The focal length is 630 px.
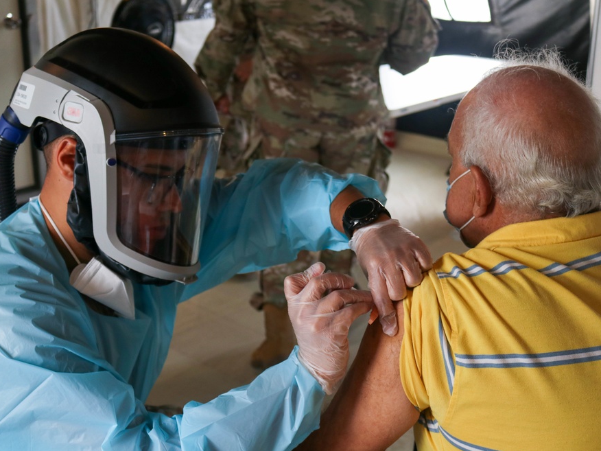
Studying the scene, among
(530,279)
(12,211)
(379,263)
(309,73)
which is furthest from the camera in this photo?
(309,73)

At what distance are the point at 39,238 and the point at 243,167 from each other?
2074 mm

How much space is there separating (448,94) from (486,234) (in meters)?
2.40

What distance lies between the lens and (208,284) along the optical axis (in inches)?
69.0

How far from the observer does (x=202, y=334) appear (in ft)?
9.71

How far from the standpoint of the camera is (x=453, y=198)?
1.21 metres

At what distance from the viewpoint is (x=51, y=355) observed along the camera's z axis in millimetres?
1089

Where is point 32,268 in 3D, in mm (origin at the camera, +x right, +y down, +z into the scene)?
(-518, 82, 1227)

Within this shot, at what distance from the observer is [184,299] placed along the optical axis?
1.86m

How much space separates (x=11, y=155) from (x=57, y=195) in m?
0.20

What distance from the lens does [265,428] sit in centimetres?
112

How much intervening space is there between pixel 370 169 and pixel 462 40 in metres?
0.70

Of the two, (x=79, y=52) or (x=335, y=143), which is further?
(x=335, y=143)

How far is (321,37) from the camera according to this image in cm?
252

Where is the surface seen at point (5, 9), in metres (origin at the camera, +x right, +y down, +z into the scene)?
(-1.19, -0.87, 2.56)

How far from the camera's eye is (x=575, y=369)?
91 cm

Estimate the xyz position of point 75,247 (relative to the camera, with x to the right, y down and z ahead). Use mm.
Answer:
(-497, 48, 1396)

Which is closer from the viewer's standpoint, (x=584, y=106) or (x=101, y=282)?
(x=584, y=106)

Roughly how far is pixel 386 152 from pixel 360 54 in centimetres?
55

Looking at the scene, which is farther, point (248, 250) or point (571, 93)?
point (248, 250)

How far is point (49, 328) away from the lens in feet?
3.69

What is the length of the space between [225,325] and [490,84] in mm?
2195

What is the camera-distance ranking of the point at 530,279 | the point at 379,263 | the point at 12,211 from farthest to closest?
the point at 12,211 → the point at 379,263 → the point at 530,279
